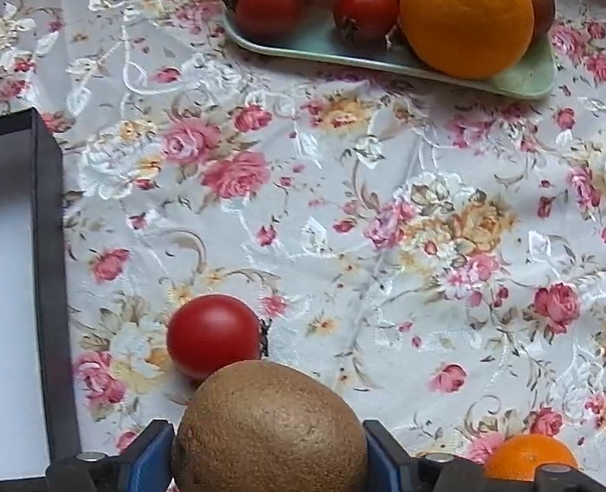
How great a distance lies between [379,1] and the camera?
25.0cm

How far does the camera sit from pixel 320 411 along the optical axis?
0.402ft

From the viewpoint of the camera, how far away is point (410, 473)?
0.104 metres

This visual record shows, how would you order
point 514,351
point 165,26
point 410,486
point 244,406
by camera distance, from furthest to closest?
1. point 165,26
2. point 514,351
3. point 244,406
4. point 410,486

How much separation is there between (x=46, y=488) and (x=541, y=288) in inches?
8.37

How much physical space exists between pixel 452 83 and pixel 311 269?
0.404 ft

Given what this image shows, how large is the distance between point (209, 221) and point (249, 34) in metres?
0.103

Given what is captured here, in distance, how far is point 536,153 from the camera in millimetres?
257

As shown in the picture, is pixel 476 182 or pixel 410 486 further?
pixel 476 182

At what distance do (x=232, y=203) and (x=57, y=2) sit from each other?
17.9cm

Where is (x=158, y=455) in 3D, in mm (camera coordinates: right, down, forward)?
(-34, 49, 117)

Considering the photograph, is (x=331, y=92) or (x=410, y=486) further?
(x=331, y=92)

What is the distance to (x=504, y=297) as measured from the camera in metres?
0.223

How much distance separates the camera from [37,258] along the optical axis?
17.5 centimetres

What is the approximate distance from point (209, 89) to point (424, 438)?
7.40 inches

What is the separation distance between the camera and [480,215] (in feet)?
0.787

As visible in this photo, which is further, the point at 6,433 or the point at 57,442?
the point at 6,433

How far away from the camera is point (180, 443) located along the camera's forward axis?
0.411 ft

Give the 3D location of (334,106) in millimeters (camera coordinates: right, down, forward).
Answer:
(16, -68, 255)

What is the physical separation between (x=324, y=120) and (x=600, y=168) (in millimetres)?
147

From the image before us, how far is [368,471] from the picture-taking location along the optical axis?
123mm

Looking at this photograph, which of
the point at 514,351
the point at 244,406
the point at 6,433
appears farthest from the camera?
the point at 514,351

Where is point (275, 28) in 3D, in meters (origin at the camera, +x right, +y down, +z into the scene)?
(-0.012, -0.110, 0.255)
